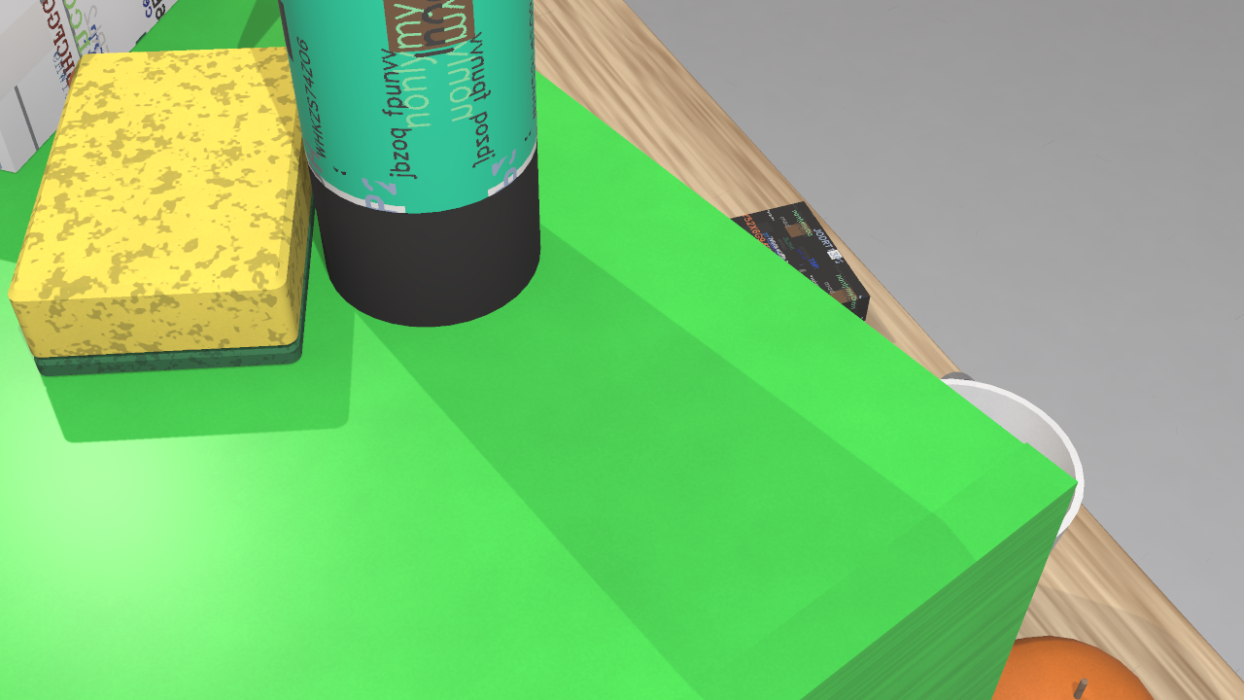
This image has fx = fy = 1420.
The camera is separated from pixel column 1212, row 326 by 1.84 metres.
The camera is separated from pixel column 60, row 359 by 0.36 metres.
The camera is separated from the sponge at column 170, row 218 by 0.36 metres.
The camera is separated from pixel column 1235, row 687 by 0.60 metres.
